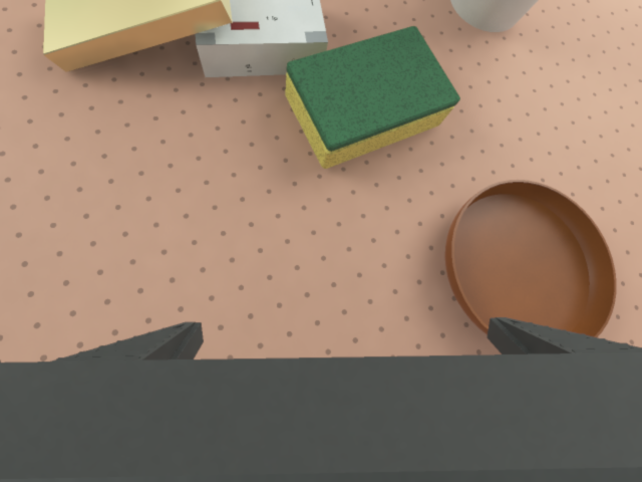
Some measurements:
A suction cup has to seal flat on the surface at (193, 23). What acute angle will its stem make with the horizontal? 0 deg.
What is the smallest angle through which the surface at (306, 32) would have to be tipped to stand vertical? 90 deg.
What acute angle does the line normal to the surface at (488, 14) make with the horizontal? 6 deg.
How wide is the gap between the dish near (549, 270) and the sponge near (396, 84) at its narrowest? 52 millimeters.
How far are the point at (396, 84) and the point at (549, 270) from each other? 145 millimeters.
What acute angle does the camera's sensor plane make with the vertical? 74 deg.
